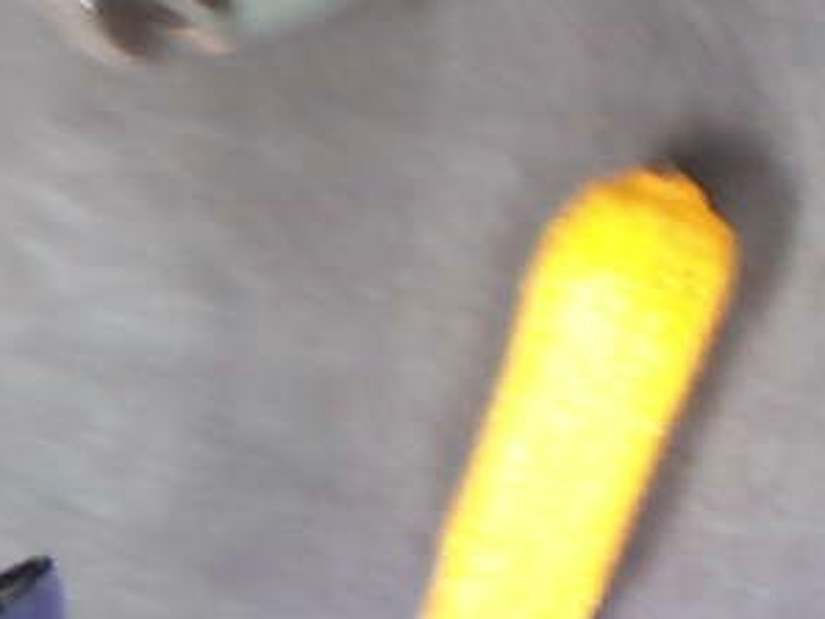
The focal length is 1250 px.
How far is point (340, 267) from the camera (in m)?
0.342
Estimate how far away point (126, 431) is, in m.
0.379
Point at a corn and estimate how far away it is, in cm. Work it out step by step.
Location: (631, 270)
Edges: (490, 411), (648, 478)
Size in the image = √((648 - 490)² + (478 - 411)²) = 172 px
Real size ≈ 3.8 cm
Depth = focal length × real size / size in the image = 1250 × 3.8 / 172 = 27.6 cm
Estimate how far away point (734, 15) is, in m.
0.287
